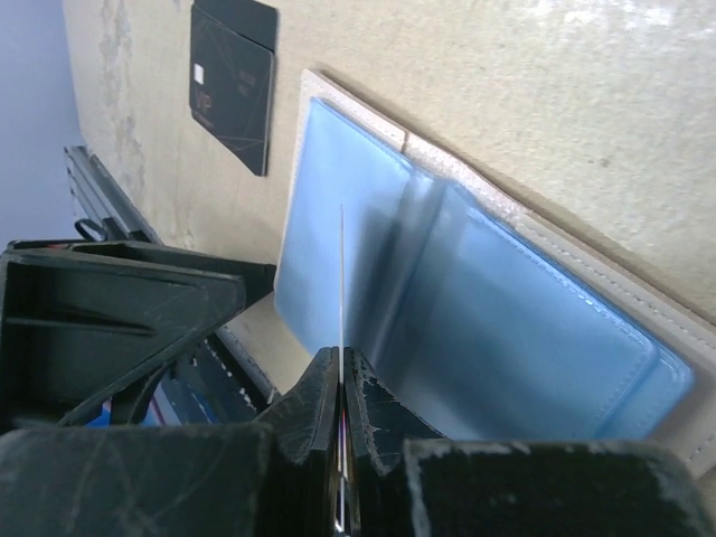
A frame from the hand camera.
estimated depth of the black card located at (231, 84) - 23 cm.
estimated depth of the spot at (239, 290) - 18 cm.
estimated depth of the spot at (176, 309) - 18 cm.
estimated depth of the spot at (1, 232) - 62 cm.
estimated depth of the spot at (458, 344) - 14 cm.
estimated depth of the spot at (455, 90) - 13 cm.
